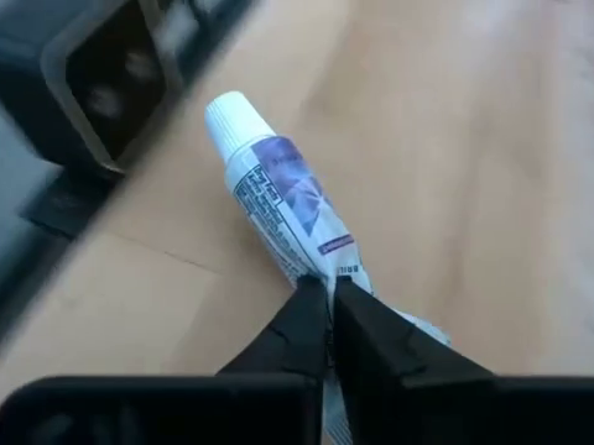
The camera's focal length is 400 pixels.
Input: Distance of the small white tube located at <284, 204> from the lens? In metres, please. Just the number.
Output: 0.105
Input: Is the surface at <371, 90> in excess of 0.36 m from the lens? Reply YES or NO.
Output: NO
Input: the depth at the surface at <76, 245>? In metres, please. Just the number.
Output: 0.119
